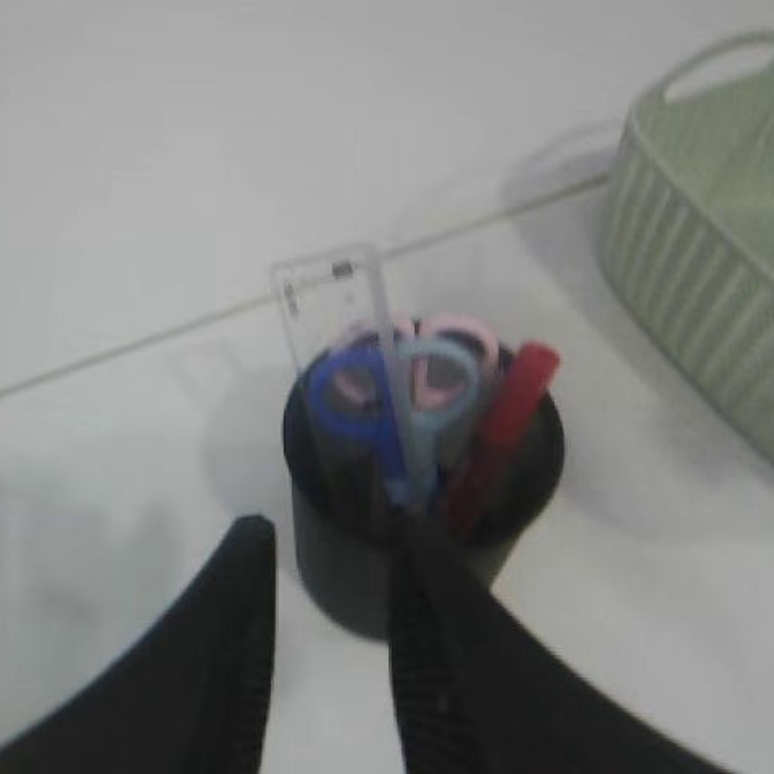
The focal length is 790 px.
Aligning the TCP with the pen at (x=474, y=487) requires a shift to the right.
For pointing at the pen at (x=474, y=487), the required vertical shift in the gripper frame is down.
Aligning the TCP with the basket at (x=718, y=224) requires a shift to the right.
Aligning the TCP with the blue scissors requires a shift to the right.
